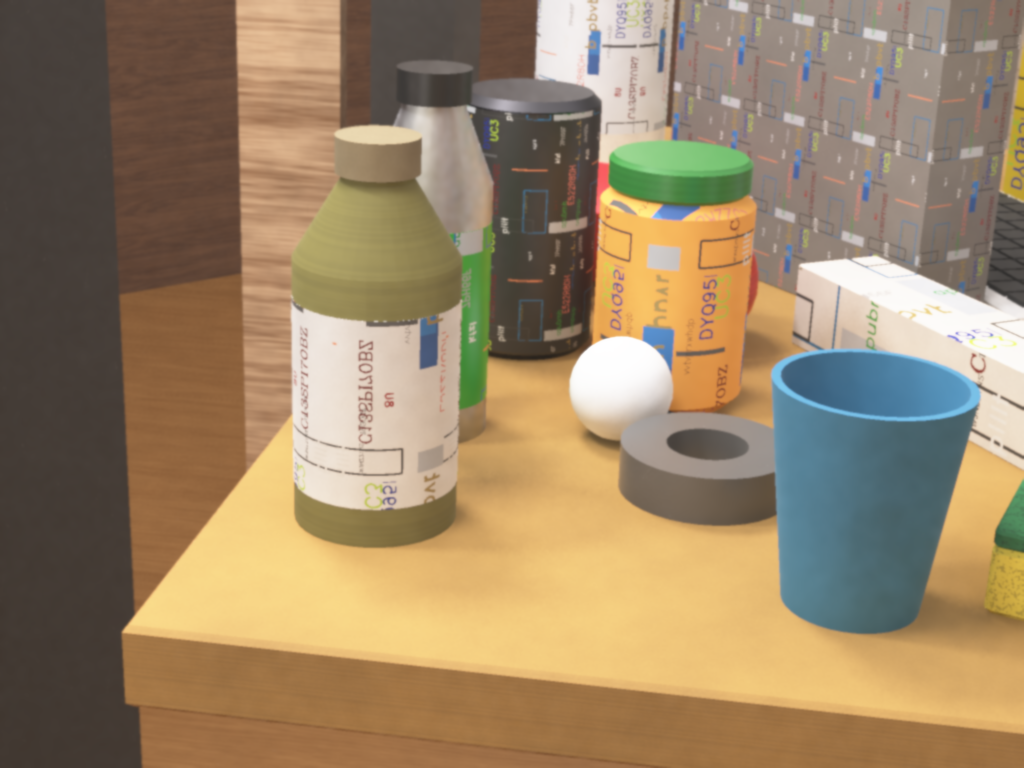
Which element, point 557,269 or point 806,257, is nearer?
point 557,269

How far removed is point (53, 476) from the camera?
1.338 m

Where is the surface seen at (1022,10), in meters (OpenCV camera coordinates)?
(0.245, -0.179, 0.806)

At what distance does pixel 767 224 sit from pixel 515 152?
211mm

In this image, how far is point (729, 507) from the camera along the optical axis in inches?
24.49

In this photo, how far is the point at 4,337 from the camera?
122.7 centimetres

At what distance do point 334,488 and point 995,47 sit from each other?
41.3 cm

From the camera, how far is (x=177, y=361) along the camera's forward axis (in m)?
3.445

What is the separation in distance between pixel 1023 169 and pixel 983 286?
10.40 inches

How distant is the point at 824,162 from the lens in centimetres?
86.5

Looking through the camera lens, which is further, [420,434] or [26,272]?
[26,272]

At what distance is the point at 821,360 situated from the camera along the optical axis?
571mm

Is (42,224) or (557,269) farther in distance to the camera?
(42,224)

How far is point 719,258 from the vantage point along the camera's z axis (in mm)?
699

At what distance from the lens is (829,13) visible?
2.771 feet

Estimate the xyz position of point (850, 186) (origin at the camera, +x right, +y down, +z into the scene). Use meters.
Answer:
(0.172, -0.100, 0.852)

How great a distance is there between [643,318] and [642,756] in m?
0.234
